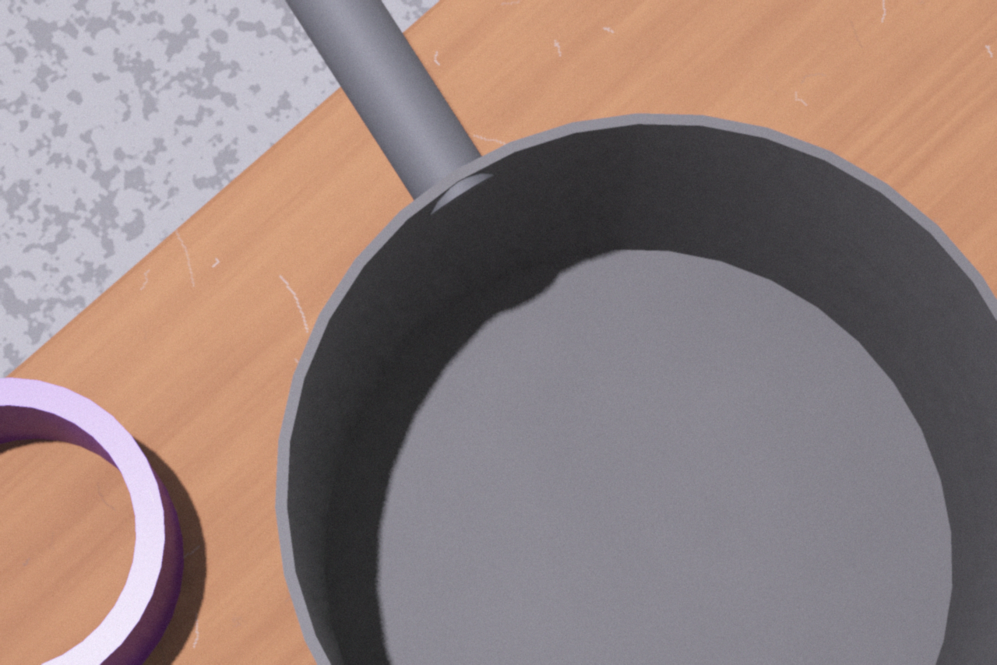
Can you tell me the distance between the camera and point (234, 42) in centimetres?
152.1

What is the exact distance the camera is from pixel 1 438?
0.74 meters

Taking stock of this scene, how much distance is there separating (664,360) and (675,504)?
0.04 meters

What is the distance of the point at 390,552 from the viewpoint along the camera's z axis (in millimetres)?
736

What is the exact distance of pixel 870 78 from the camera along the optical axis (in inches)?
30.61

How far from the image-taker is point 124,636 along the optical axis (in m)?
0.69

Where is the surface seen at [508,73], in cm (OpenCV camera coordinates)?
(0.3, -8.2, 77.7)

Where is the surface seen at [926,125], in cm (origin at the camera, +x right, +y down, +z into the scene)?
(13.4, -6.5, 77.4)

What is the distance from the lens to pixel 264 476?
0.74 meters

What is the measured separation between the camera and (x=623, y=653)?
0.73 meters

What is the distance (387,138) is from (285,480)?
0.10 m

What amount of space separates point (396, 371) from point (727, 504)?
0.354 feet

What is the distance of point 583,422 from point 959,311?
0.435ft

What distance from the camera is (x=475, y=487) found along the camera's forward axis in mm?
741

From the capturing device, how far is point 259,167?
2.521 ft

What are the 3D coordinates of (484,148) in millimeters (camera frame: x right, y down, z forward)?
(-4, -58, 771)

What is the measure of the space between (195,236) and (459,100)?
93 millimetres

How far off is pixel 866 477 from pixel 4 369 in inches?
32.78
